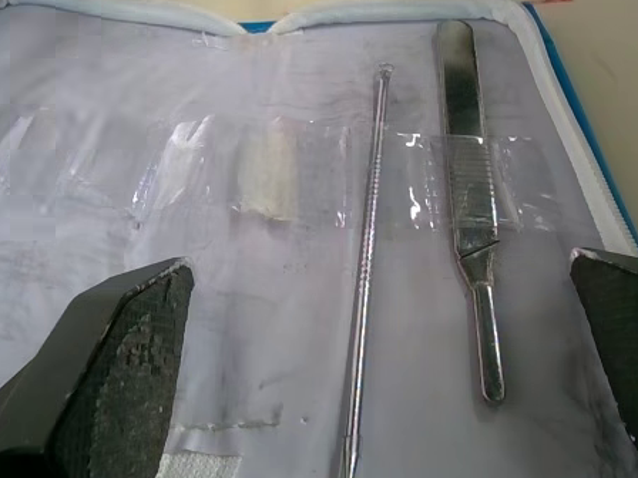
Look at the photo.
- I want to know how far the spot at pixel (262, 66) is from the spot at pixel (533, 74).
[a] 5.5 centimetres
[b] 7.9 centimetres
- b
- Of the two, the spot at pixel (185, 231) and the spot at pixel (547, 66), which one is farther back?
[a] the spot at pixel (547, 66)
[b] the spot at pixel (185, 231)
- a
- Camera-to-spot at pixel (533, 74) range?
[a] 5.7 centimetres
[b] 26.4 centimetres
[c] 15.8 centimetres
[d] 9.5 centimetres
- c
